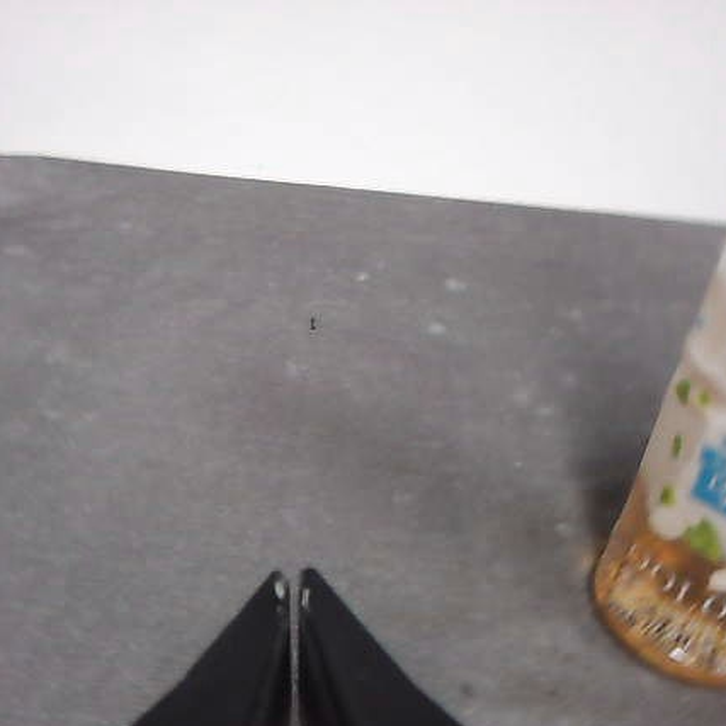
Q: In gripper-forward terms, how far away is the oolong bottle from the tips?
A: 0.106 m
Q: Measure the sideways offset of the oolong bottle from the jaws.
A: 0.130 m right
